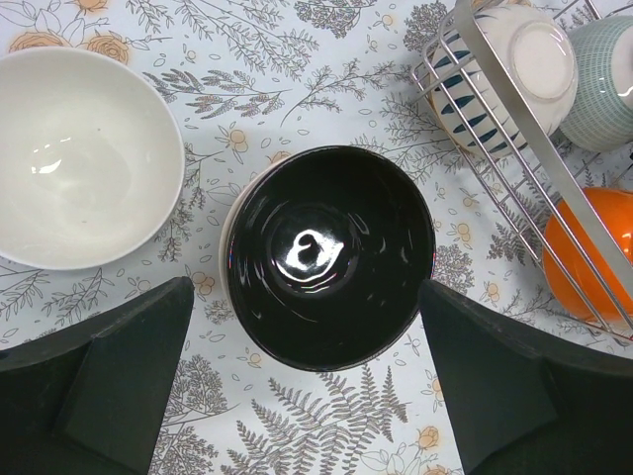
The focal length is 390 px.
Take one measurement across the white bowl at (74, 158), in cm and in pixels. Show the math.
Physical size ~ 11.5 cm
Opposite edges: (92, 51), (92, 267)
Size in pixels = 267 - 51 = 216 px
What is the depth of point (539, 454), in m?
0.07
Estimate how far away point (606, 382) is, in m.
0.06
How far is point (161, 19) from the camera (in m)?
0.28
